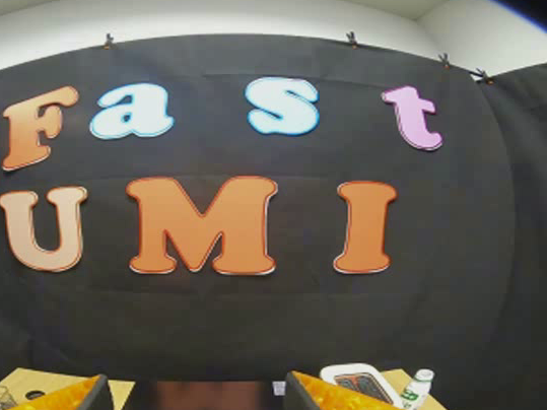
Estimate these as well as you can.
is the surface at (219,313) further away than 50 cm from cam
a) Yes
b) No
a) Yes
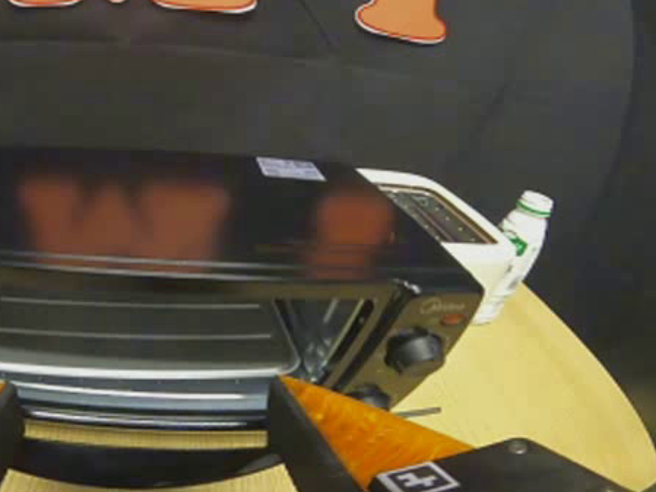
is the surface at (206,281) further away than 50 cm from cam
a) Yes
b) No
b) No
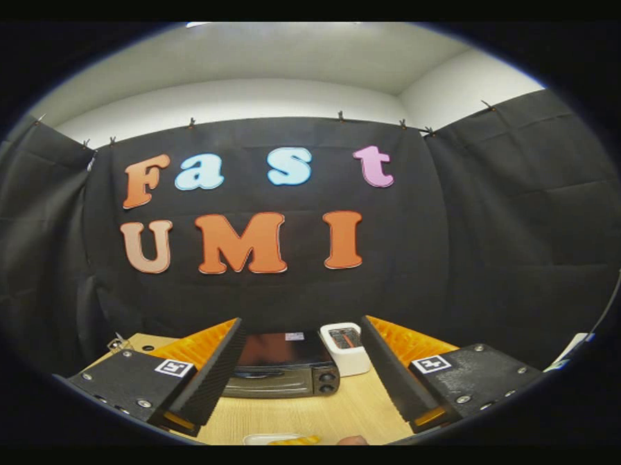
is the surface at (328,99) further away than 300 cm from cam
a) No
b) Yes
a) No
